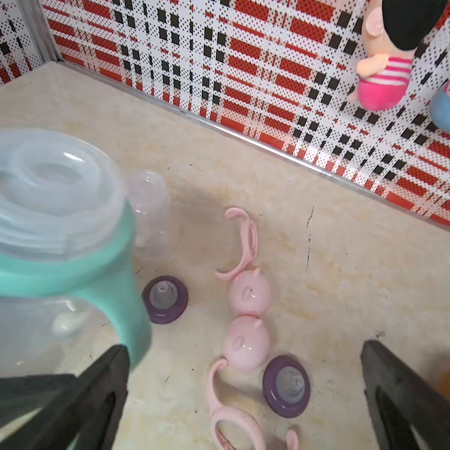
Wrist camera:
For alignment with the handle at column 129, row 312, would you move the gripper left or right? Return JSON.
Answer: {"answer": "left"}
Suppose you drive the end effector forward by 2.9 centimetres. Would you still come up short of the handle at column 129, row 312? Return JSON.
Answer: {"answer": false}
